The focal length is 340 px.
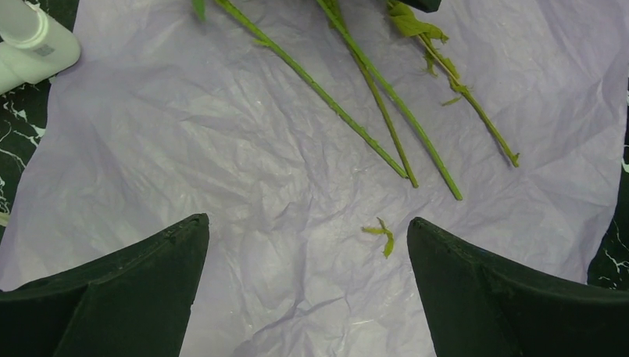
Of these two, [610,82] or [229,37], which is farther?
[610,82]

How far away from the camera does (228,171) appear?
0.299 meters

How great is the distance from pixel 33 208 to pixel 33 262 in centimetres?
4.5

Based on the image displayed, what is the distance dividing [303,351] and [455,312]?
238 millimetres

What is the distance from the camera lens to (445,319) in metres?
0.108

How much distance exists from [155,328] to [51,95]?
0.275 metres

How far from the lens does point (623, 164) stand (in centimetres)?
36.0

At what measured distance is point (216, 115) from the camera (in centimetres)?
29.9

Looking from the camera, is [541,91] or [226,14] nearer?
[226,14]

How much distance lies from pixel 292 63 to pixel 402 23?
0.363ft

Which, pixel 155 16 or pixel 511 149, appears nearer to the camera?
pixel 155 16

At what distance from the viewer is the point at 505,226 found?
13.24 inches

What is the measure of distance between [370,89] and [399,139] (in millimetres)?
55

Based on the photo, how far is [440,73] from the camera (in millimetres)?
332

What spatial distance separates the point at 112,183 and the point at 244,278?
0.457 ft

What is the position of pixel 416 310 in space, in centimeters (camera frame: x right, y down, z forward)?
(9.6, 12.3, 31.4)

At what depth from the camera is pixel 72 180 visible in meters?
0.280

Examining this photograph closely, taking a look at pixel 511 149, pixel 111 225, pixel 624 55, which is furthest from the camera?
pixel 624 55

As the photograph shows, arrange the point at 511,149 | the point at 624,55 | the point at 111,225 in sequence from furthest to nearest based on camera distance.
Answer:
the point at 624,55
the point at 511,149
the point at 111,225

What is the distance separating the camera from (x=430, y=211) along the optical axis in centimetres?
32.6

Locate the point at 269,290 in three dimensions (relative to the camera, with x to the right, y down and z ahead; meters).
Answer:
(-0.040, 0.100, 0.300)

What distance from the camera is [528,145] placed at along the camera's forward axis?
0.344 m

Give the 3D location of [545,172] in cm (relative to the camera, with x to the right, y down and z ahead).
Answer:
(23.7, -0.6, 34.5)
